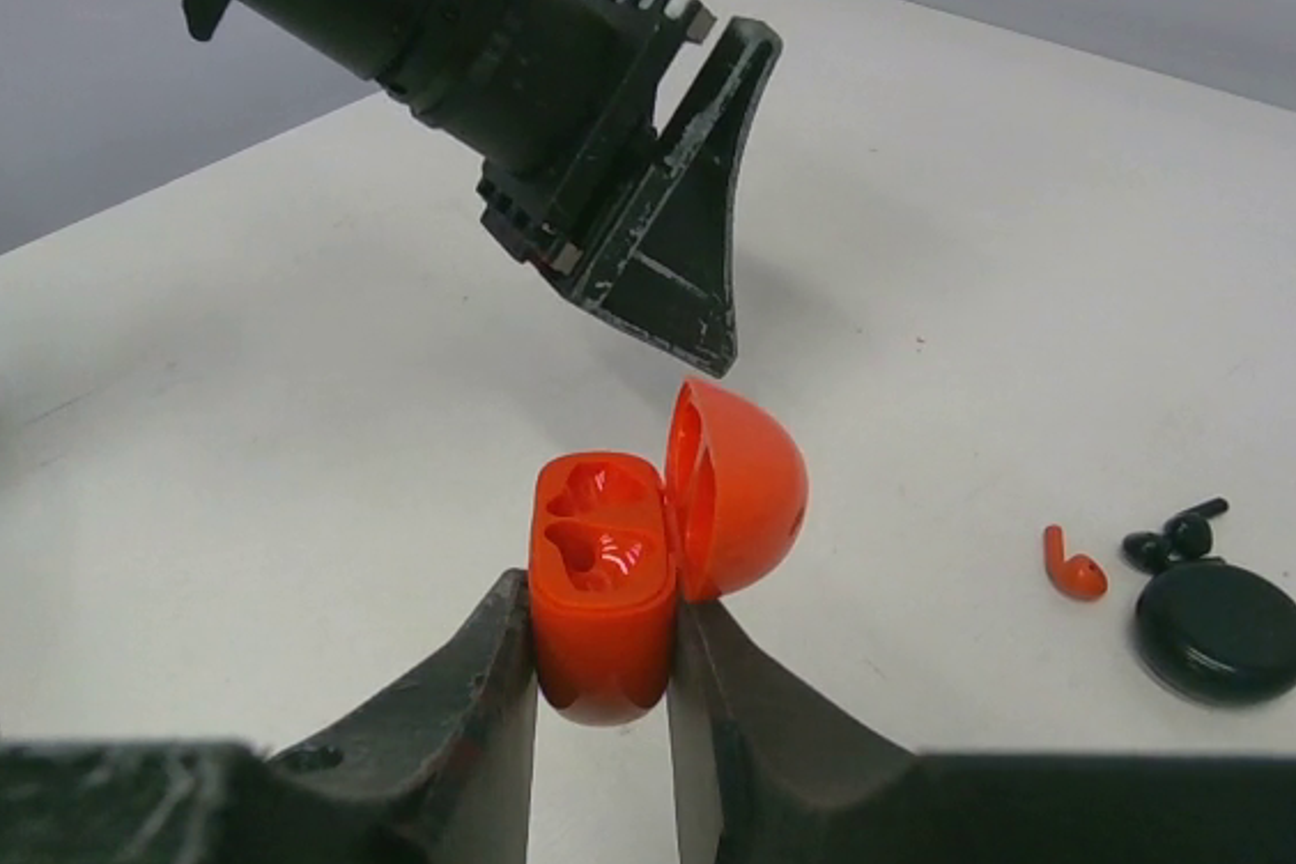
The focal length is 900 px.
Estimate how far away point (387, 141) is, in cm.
62.9
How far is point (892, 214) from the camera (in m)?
0.48
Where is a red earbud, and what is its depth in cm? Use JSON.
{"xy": [1078, 577], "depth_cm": 30.8}
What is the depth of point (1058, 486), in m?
0.35
